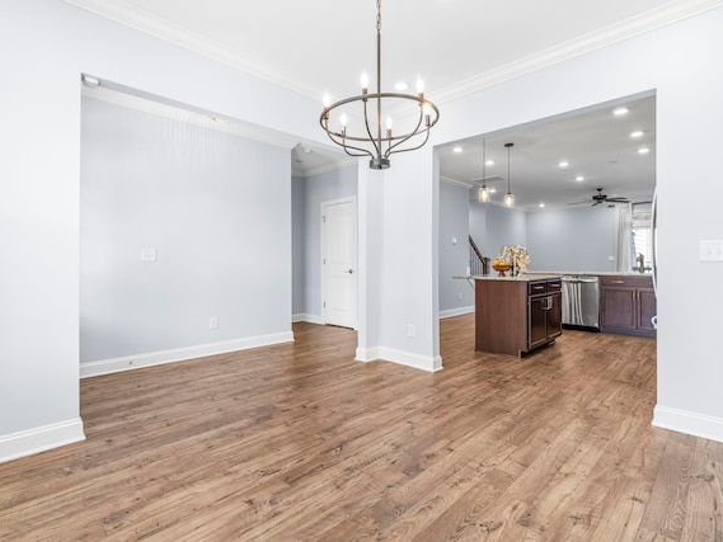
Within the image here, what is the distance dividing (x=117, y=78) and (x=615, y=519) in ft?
11.6

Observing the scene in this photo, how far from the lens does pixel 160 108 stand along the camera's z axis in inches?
155

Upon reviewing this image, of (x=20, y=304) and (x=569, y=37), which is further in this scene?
(x=569, y=37)

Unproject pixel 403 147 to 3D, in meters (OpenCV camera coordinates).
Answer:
(0.44, -1.30, 4.04)

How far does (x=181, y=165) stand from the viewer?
13.7 ft

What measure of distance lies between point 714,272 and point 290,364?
3434mm

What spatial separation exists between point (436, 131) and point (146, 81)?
2.48 m

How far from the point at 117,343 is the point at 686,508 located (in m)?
4.36

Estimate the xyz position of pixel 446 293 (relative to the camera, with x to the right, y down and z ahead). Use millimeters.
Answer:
(1693, 457, 7660)

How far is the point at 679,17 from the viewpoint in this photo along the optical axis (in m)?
2.45

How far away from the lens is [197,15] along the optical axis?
250 cm

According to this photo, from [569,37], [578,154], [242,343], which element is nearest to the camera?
[569,37]

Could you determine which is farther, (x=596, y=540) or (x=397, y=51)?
(x=397, y=51)

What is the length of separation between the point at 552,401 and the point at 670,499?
1206 mm

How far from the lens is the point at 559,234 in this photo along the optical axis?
11.4 meters

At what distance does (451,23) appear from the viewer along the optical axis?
2621 mm

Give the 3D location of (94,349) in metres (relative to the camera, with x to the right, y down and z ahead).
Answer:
(-2.56, 0.75, 3.58)

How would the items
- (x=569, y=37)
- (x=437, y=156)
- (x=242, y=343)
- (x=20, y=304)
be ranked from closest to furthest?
(x=20, y=304) < (x=569, y=37) < (x=437, y=156) < (x=242, y=343)

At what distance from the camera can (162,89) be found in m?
2.59

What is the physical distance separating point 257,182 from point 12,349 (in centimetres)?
328

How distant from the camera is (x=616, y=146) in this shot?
18.2 ft

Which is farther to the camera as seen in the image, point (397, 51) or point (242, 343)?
point (242, 343)

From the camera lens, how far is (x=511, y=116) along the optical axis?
10.5 ft
